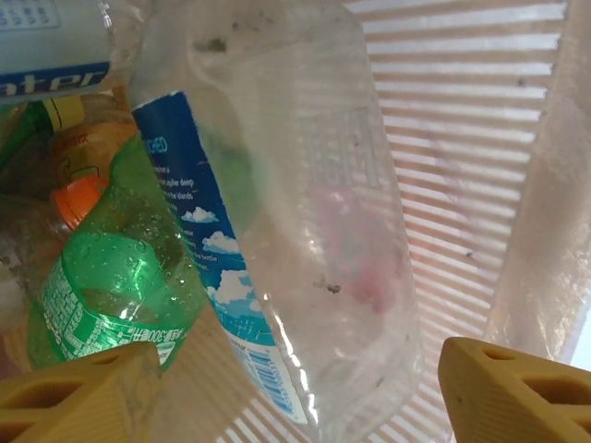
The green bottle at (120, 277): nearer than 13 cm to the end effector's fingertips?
yep
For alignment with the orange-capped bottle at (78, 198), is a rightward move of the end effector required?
nope
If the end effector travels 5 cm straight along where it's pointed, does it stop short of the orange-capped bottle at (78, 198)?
yep
